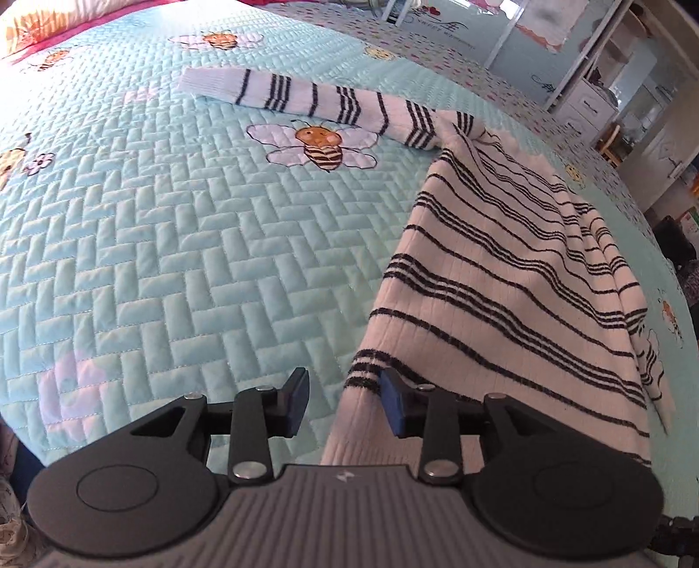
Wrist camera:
camera-to-striped sweater @ <502, 271> distance: 26.5 cm
the quilt @ <174, 244> z-depth: 19.3 cm
Euclidean distance the quilt @ <174, 244> to the striped sweater @ <502, 271>: 26.4 cm
distance from camera to the spot at pixel <185, 139>: 25.6 cm
